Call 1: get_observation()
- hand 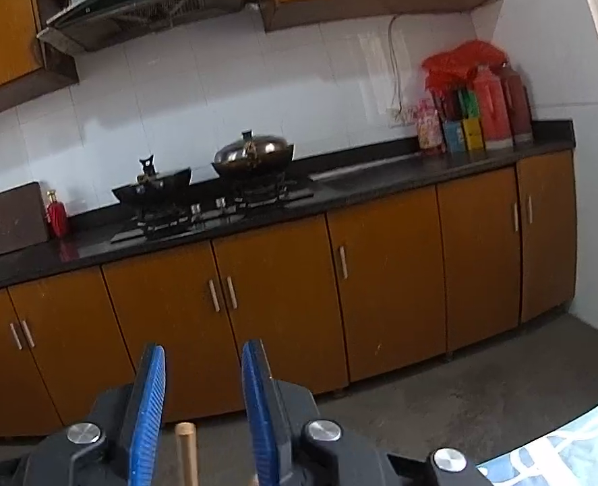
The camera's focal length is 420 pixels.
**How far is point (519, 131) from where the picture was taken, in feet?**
5.4

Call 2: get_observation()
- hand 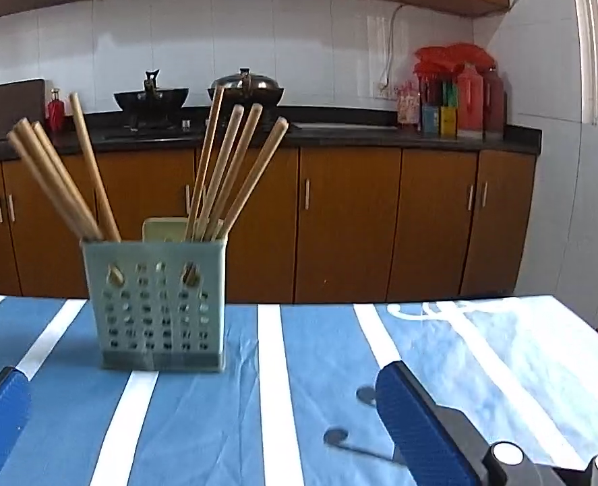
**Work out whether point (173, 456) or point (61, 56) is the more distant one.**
point (61, 56)

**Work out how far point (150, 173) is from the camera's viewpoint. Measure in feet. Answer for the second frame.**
4.7

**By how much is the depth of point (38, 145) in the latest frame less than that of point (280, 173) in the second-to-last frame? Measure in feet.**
4.3

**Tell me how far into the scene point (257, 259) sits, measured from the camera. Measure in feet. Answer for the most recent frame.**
5.3

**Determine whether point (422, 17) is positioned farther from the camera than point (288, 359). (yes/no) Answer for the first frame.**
Yes

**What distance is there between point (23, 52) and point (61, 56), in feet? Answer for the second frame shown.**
0.7

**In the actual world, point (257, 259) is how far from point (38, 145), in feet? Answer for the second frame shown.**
4.4

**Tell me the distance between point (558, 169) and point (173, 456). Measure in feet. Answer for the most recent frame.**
6.2

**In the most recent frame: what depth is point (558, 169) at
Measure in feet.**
5.3

